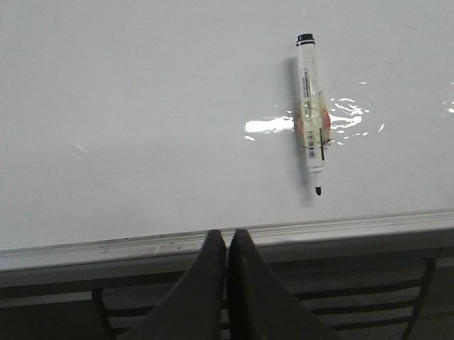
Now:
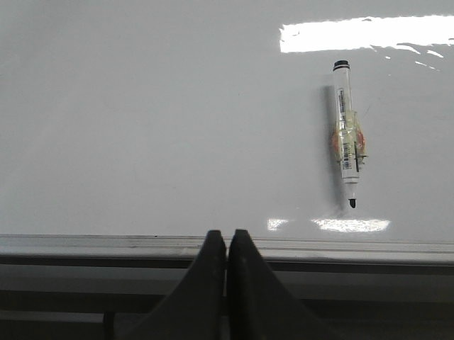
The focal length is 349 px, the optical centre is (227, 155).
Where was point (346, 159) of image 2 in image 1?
[311, 148]
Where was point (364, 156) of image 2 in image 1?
[330, 140]
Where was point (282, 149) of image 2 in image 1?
[246, 135]
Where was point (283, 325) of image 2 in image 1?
on the gripper
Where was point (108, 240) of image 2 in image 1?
[79, 248]
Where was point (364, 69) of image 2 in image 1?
[330, 34]
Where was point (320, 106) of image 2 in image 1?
[284, 83]
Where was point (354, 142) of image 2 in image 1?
[319, 129]
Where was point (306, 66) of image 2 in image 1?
[266, 35]
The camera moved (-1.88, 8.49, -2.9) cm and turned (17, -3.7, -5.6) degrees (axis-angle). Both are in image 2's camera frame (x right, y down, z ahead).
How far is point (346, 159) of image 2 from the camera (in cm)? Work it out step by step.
Same point in image 1: (311, 148)
Lens distortion: small
Without the rotation = (311, 148) rotated by (-17, 3.7, 5.6) degrees = (335, 265)
Disparity in y = 265 − 159 = 106 px
Pixels from centre = 265 − 155 = 110 px
Depth = (focal length × move down − pixels from centre × move ahead) / disparity = (349 × 8.49 − 110 × (-2.9)) / 106 = (2963.01 − (-319)) / 106 = 3282.01 / 106 = 31.0 cm
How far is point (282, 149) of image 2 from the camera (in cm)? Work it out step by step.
Same point in image 1: (246, 135)
Lens distortion: small
Without the rotation = (246, 135) rotated by (-17, 3.7, 5.6) degrees = (266, 243)
Disparity in y = 243 − 149 = 94 px
Pixels from centre = 243 − 155 = 88 px
Depth = (focal length × move down − pixels from centre × move ahead) / disparity = (349 × 8.49 − 88 × (-2.9)) / 94 = (2963.01 − (-255.2)) / 94 = 3218.21 / 94 = 34.2 cm
